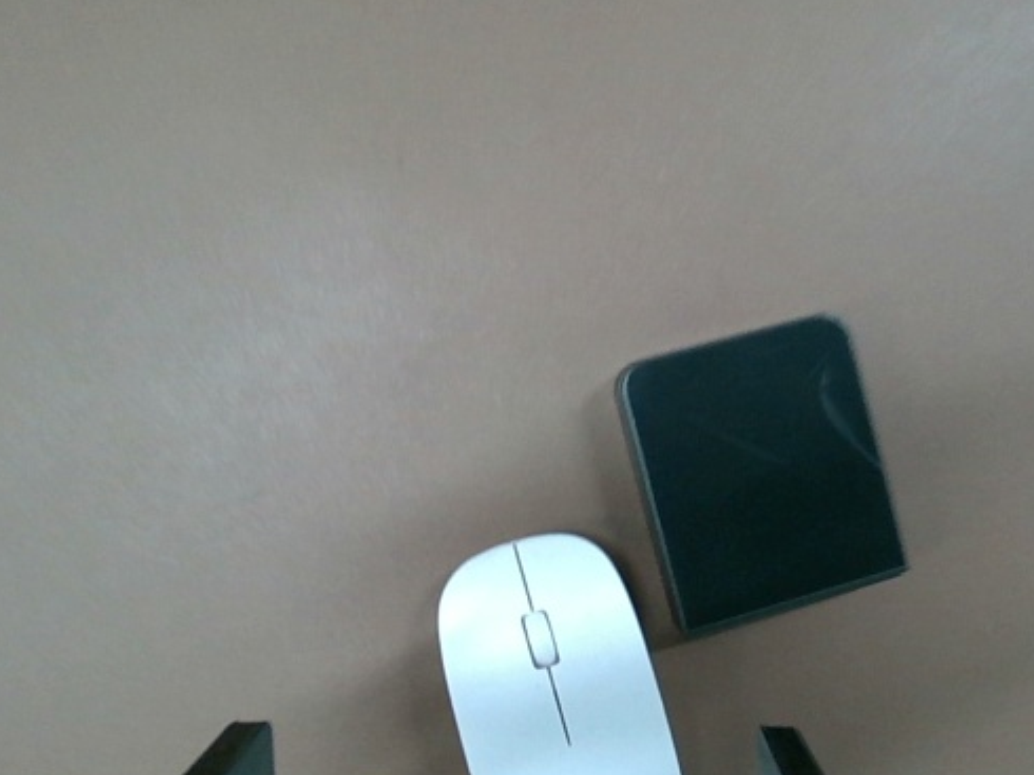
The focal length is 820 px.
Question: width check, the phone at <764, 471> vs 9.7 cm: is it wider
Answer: No.

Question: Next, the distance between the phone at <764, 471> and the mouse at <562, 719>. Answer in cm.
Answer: The distance of the phone at <764, 471> from the mouse at <562, 719> is about 9.1 cm.

